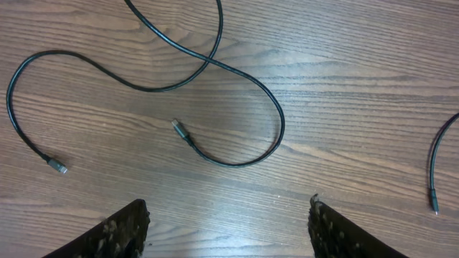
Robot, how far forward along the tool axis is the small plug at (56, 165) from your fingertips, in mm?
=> 208 mm
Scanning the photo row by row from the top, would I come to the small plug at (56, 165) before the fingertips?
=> yes
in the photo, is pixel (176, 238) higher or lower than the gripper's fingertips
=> lower
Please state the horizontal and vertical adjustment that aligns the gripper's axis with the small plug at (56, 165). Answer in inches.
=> left by 10.0 in, then down by 4.9 in
